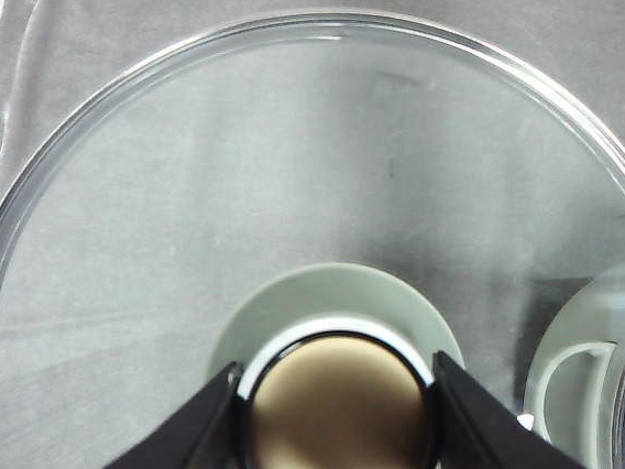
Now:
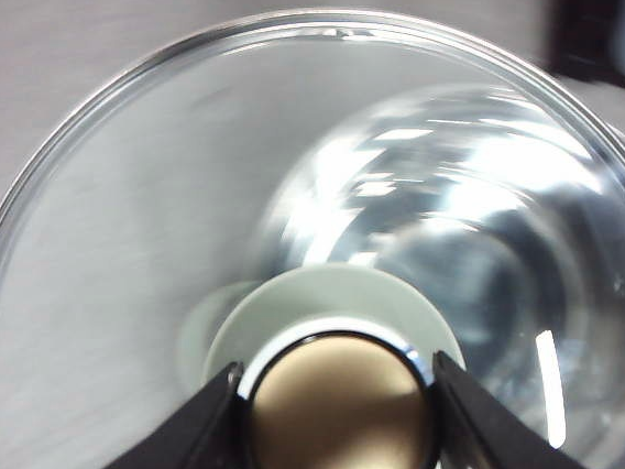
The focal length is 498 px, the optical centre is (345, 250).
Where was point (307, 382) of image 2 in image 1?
moved
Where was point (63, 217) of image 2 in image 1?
[365, 194]
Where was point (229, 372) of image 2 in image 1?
on the gripper
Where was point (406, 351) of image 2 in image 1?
moved
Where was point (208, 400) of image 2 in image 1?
on the gripper
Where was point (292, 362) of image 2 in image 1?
moved
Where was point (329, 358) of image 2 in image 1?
moved
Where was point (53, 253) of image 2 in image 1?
[346, 222]
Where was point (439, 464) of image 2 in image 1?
on the gripper
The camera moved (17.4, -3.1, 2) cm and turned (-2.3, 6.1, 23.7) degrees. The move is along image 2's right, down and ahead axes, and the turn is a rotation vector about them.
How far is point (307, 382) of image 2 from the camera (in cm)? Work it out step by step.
In image 1: it moved, so can't triangulate
Depth ~ 9.9 cm
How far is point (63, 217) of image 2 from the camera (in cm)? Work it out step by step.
In image 1: (365, 194)
Lens distortion: small
With the camera's turn undone = (365, 194) rotated by (2.3, -6.1, -23.7) degrees = (285, 181)
Disparity in x = 285 - 63 = 222 px
Pixels from centre = 285 - 345 = -60 px
Depth = (focal length * move right - pixels from centre * move ahead) / disparity = (498 * 17.4 - (-60) * 2) / 222 = (8665.2 - (-120)) / 222 = 8785.2 / 222 = 39.6 cm
